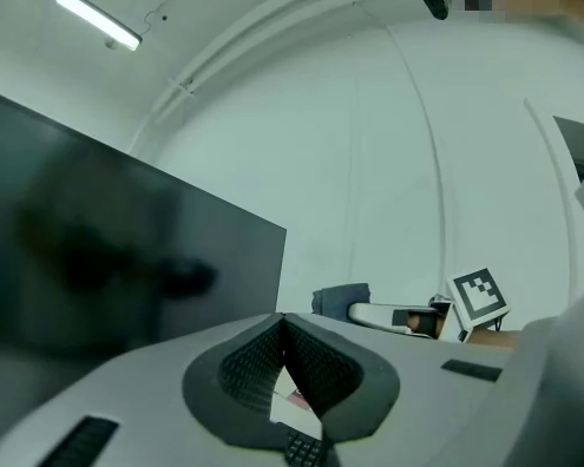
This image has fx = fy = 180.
Prompt: In this picture, how far from the camera is the surface at [237, 105]?
a. 63.2 cm
b. 138.8 cm
Response: b. 138.8 cm

Prompt: Measure the surface at [132, 106] to the surface at [223, 159], straight line.
a. 239.4 cm
b. 509.1 cm
Response: a. 239.4 cm

Prompt: The surface at [365, 252] is how far from the camera?
a. 34.9 cm
b. 93.3 cm
c. 57.1 cm
Response: c. 57.1 cm

Prompt: How far is the surface at [223, 159] from where the picture was taken?
a. 121.0 cm
b. 262.4 cm
Response: a. 121.0 cm

Prompt: What's the camera's distance to the surface at [422, 172]?
a. 52.6 cm
b. 96.0 cm
Response: a. 52.6 cm

Prompt: Please verify whether the lens is less than 200 cm from the surface at [293, 197].
a. No
b. Yes
Response: b. Yes

